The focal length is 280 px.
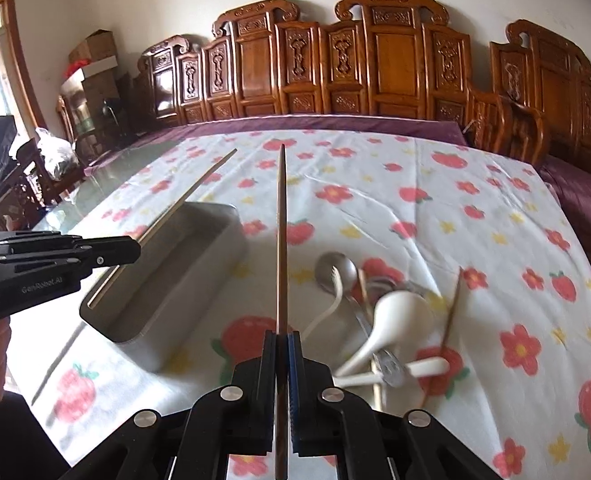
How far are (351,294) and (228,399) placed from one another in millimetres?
211

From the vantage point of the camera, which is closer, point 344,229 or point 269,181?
point 344,229

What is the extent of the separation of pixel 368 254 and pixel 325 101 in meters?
1.128

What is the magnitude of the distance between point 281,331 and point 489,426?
7.78 inches

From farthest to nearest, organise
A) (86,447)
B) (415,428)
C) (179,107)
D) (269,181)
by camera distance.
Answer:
1. (179,107)
2. (269,181)
3. (86,447)
4. (415,428)

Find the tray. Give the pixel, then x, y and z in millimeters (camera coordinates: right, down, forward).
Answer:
[202,283], at (-93, 42, 265)

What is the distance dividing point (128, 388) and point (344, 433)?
24.9 centimetres

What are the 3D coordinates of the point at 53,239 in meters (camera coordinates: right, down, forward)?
(-0.185, -0.007, 0.153)

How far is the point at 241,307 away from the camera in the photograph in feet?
0.898

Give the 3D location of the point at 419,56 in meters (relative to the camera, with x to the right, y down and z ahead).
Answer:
(0.549, -0.823, 0.931)

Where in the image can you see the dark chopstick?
(282,237)

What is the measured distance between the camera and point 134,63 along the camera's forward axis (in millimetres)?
1479

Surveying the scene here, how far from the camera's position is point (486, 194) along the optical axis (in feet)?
1.274

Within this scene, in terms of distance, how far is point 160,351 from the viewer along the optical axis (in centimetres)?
21.6

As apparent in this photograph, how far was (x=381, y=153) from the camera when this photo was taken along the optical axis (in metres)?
0.527

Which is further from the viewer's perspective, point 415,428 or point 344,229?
point 344,229

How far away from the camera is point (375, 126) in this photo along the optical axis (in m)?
0.995

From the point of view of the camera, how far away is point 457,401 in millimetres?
168

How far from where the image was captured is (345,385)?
0.193m

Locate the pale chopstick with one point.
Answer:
(181, 200)
